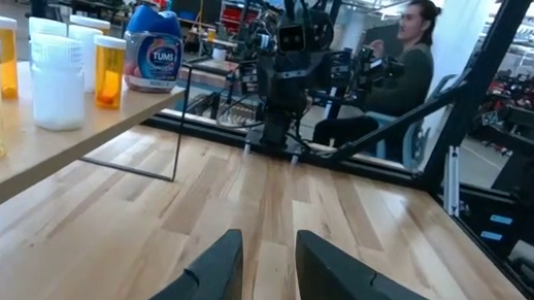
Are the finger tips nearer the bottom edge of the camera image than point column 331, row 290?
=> No.
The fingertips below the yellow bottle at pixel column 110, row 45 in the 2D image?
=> Yes.
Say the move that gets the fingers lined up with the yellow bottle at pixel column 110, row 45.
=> Left by 0.124m, then up by 0.073m.
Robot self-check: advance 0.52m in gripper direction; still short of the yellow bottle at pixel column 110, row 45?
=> No.
